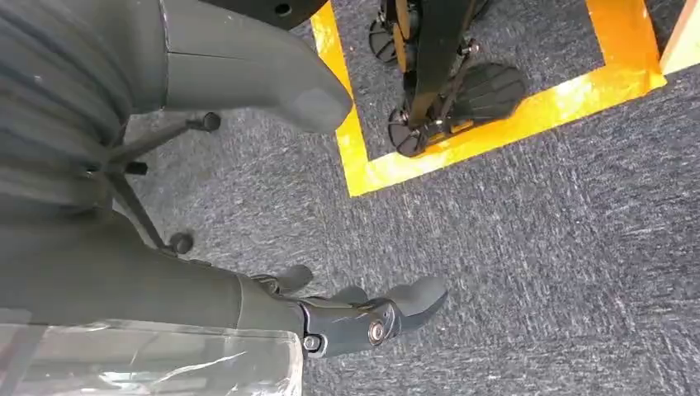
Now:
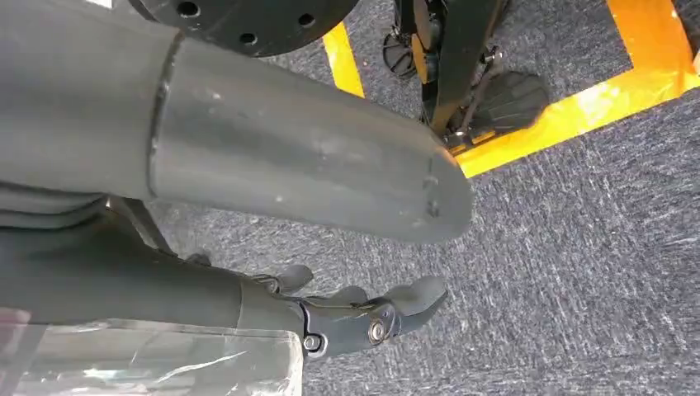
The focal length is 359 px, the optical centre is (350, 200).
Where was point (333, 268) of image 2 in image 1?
[313, 250]
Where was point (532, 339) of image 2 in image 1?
[498, 320]
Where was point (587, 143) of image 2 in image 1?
[559, 136]
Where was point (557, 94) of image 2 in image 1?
[534, 87]
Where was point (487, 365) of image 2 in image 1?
[456, 344]
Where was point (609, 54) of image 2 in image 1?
[584, 50]
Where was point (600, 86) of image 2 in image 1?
[574, 81]
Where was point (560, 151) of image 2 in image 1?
[534, 143]
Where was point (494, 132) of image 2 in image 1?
[472, 122]
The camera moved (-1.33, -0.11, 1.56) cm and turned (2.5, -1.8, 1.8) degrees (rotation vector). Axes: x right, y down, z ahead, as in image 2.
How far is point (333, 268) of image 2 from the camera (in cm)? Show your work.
In image 1: (313, 250)
Lens distortion: small
Without the rotation = (313, 250) rotated by (-2.5, 1.8, -1.8) degrees = (326, 267)
Shift in x = 326 - 333 = -7 px, too small to triangulate
Depth ≈ 71.5 cm
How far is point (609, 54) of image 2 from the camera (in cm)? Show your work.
In image 1: (584, 50)
Lens distortion: small
Without the rotation = (584, 50) rotated by (-2.5, 1.8, -1.8) degrees = (591, 58)
Shift in x = 591 - 609 = -18 px
Pixels from centre = 591 - 350 = 241 px
Depth = (focal length · move right - pixels from centre · move ahead) / shift = (359 · (-1.33) - 241 · 1.56) / (-18) = (-477.47 - 375.96) / (-18) = -853.43 / (-18) = 47.4 cm
